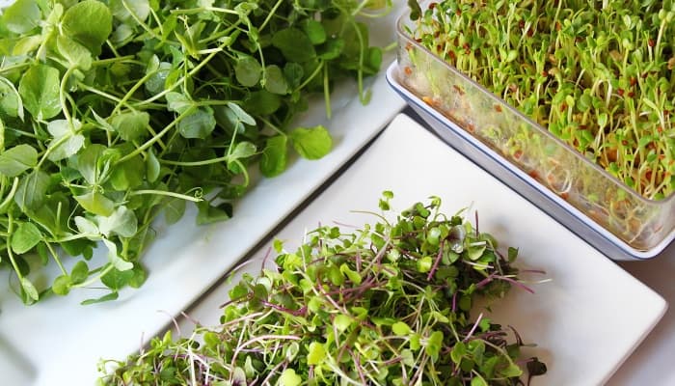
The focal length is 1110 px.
<question>Taking 90cm as the threshold, is the leafy green located at column 311, row 142 beyond it from the camera? Yes or no?</question>
<answer>No</answer>
<question>For this image, determine the depth of the green stem located at column 166, row 194.</question>
<answer>59.4cm</answer>
<question>Give an estimate of the distance between the green stem located at column 166, row 194 and the leafy green located at column 311, row 142.</question>
<answer>9.8cm</answer>
<question>Please give distance of point column 618, row 293 from the pea shoot leaf located at column 40, row 91.</question>
<answer>31.6cm</answer>
<question>How far is the pea shoot leaf located at column 40, row 91 from me, looking through this camera?</question>
<answer>58.2cm</answer>
<question>dist point column 48, row 61 to point column 598, row 19?</question>
<answer>29.3cm</answer>
